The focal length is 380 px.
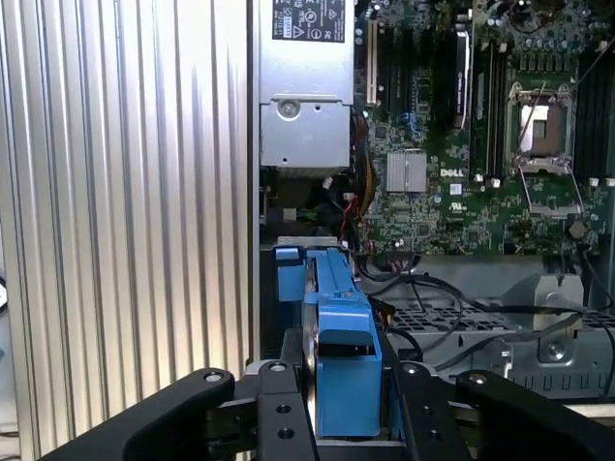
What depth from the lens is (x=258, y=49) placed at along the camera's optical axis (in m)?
0.261

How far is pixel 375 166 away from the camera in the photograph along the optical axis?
16.53 inches

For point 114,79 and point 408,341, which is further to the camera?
point 114,79

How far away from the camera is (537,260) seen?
455mm

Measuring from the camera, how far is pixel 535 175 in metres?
0.434

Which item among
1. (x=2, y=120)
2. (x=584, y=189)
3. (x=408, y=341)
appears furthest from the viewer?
(x=584, y=189)

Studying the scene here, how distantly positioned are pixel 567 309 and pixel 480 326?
3.01 inches

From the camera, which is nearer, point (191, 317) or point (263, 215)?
point (263, 215)

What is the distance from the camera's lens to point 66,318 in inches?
16.97

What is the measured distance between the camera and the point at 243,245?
1.444 ft

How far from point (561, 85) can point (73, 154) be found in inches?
21.65

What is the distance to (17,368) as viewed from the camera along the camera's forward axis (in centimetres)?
42.9

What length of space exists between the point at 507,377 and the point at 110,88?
1.564 ft

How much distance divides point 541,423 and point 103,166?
451 mm

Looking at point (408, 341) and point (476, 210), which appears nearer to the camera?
point (408, 341)

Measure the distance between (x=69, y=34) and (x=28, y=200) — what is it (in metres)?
0.187

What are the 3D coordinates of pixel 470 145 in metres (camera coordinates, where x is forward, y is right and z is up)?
(0.426, 0.181, 0.095)

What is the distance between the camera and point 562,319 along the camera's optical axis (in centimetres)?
36.0

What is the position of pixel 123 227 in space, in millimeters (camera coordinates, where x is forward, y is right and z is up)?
(428, -207, 4)

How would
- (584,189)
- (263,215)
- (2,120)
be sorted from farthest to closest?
(584,189) → (2,120) → (263,215)

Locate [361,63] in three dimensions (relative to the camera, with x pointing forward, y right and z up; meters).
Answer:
(0.405, 0.057, 0.177)

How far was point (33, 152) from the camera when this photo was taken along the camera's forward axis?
0.416 meters

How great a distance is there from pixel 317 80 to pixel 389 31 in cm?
19.7
